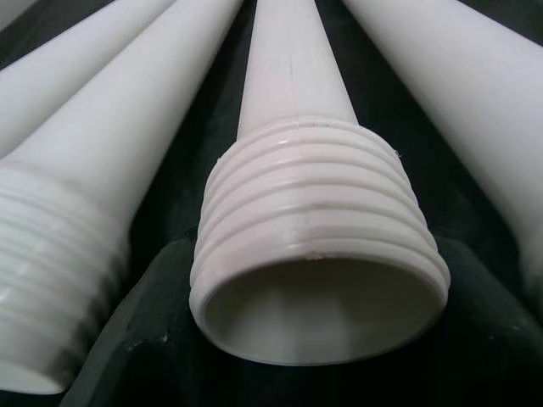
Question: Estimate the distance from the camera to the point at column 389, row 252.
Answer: 0.052 meters

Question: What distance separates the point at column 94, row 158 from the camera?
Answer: 0.083 meters

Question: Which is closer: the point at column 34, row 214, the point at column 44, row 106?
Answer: the point at column 34, row 214

